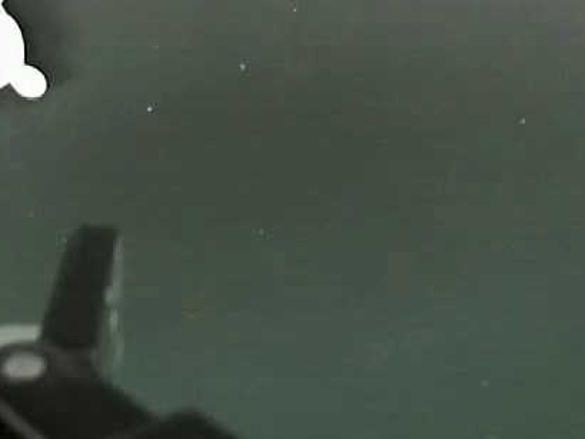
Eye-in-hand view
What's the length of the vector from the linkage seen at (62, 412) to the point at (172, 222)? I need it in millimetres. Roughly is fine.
405

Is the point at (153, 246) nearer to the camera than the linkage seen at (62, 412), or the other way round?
linkage seen at (62, 412)

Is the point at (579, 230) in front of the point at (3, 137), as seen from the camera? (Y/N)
N.

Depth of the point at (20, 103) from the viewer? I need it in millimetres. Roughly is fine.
457

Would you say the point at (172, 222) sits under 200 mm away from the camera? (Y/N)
N.

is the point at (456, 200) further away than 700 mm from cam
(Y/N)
N.

